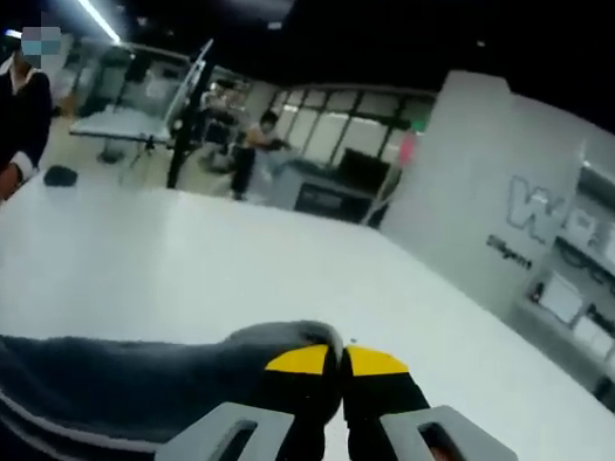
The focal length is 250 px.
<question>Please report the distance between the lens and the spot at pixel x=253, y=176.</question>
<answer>I'd say 8.6 feet.</answer>
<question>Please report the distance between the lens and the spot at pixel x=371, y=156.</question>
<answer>I'd say 12.2 feet.</answer>
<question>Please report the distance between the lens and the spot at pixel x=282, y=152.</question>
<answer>I'd say 7.7 feet.</answer>
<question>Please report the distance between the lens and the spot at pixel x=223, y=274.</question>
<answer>I'd say 1.1 feet.</answer>
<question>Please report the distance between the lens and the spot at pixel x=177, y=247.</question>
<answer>I'd say 1.2 feet.</answer>
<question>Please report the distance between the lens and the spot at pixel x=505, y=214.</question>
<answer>I'd say 5.9 feet.</answer>
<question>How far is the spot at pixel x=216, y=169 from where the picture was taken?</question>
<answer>I'd estimate 12.3 feet.</answer>
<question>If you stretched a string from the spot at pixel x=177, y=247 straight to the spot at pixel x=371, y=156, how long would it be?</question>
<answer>Close to 12.4 feet.</answer>
